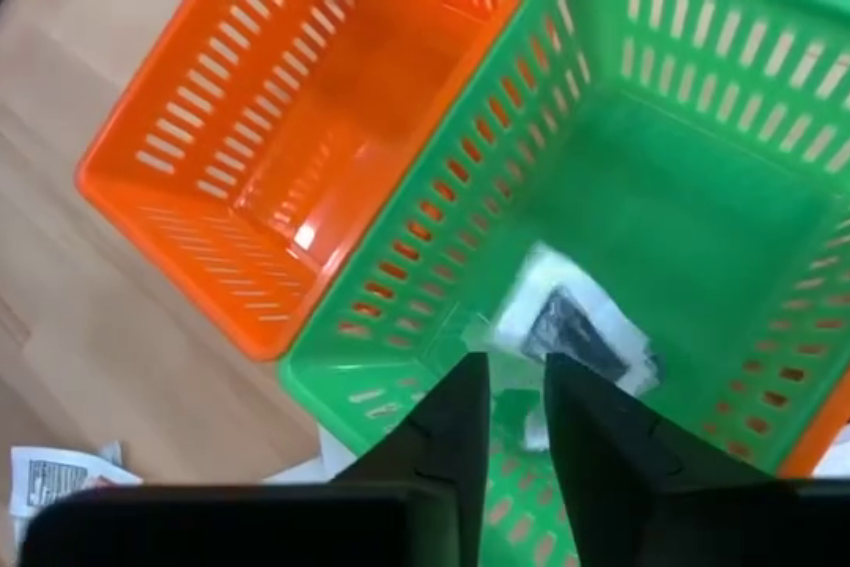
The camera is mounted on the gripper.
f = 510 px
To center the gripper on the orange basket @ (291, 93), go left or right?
left
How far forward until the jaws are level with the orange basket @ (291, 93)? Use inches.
5.2
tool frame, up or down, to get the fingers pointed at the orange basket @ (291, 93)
up
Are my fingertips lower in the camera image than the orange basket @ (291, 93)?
yes
